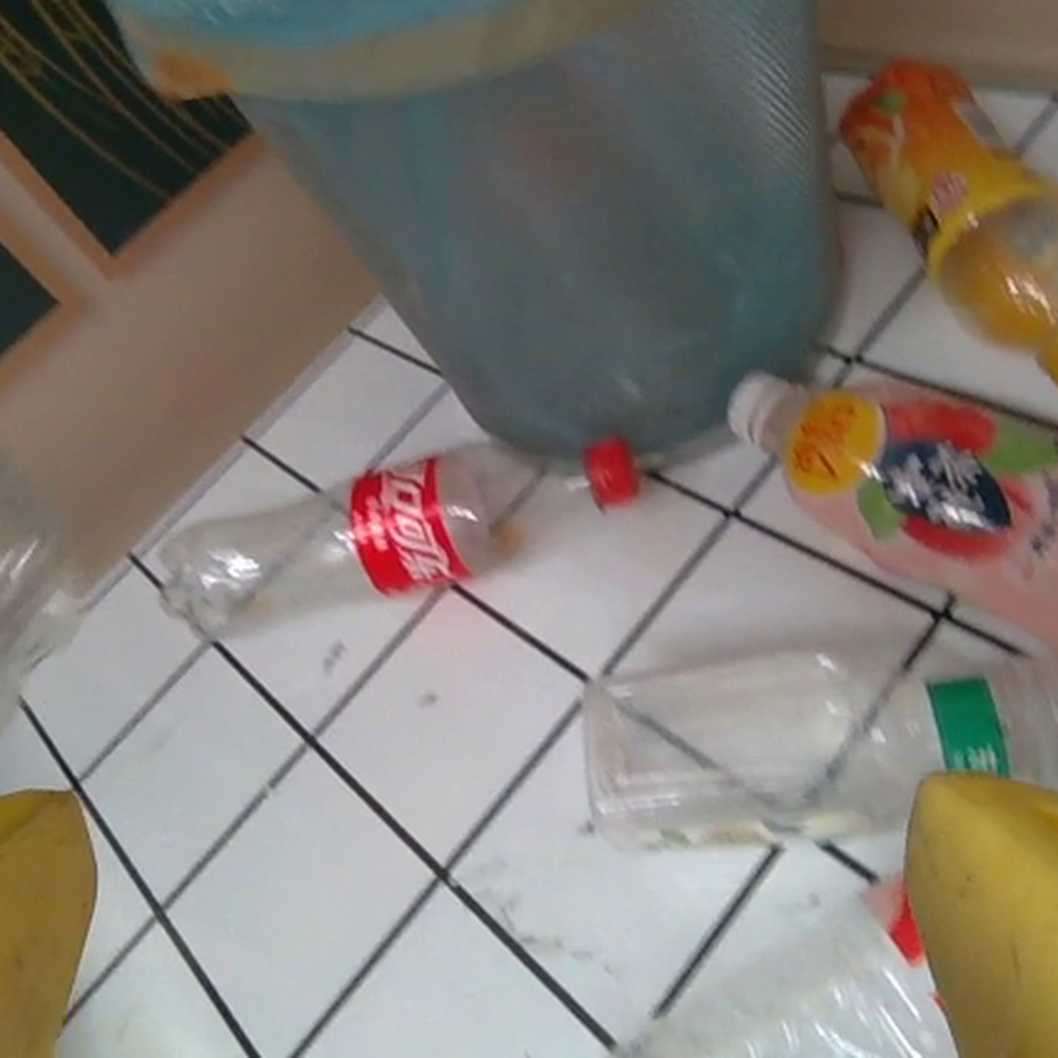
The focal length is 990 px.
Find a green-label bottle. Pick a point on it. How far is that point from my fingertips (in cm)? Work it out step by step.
Where the fingertips would meet: pixel (492, 833), depth ≈ 9.3 cm
Green-label bottle: pixel (822, 747), depth ≈ 36.7 cm
Ahead = object depth - fingertip depth = 36.7 - 9.3 = 27.4 cm
Right of the fingertips ≈ 12.9 cm
Down from the fingertips ≈ 6.9 cm
Distance = sqrt(ahead^2 + right^2 + down^2) = sqrt(27.4^2 + 12.9^2 + 6.9^2) = 31.1 cm
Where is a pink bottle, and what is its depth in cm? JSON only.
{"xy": [1021, 522], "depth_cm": 33.0}
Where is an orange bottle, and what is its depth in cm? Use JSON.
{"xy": [984, 223], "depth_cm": 41.7}
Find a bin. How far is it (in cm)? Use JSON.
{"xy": [572, 210], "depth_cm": 35.5}
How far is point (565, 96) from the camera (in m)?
0.315
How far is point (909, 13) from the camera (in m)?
0.585
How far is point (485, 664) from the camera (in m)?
0.453
